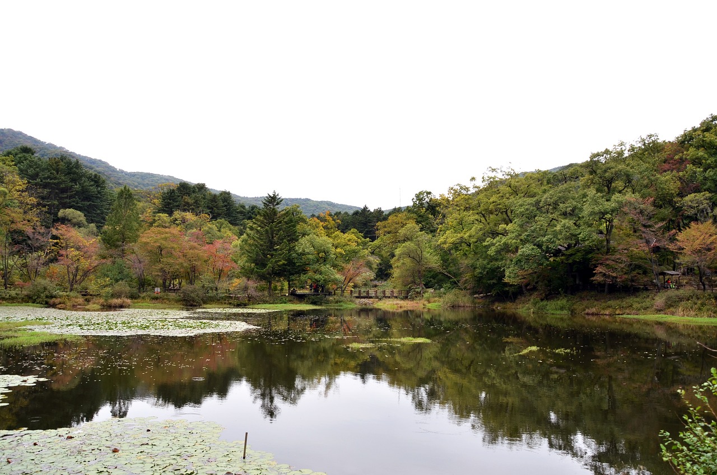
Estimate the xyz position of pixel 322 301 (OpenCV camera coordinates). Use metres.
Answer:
(-3.59, 6.48, 43.00)

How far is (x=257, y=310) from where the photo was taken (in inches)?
1409

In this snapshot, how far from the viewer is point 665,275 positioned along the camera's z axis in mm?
33031

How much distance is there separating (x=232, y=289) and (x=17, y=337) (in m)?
23.7

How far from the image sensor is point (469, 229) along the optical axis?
41.5 metres

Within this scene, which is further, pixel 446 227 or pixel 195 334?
pixel 446 227

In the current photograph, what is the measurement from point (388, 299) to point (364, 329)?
77.2 feet

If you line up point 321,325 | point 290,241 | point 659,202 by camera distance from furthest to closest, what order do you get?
point 290,241 → point 659,202 → point 321,325

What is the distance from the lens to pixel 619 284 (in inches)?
1256

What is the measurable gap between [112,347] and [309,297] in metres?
27.5

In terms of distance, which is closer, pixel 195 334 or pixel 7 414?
pixel 7 414

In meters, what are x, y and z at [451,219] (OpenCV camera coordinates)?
(9.66, -1.83, 44.09)

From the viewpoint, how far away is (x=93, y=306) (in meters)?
30.2

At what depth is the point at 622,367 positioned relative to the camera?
44.7 ft

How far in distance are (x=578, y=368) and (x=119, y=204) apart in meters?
39.9

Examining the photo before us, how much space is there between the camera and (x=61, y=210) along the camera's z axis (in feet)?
169

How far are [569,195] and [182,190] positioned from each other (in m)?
61.5

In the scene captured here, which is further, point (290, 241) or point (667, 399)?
point (290, 241)

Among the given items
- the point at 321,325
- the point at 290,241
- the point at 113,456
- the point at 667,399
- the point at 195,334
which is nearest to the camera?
the point at 113,456

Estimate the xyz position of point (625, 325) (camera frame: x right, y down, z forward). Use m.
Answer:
(15.26, 5.04, 24.34)

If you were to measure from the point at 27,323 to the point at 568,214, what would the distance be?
114 feet

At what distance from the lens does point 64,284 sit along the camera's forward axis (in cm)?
3588

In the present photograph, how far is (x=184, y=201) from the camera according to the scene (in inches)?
2773
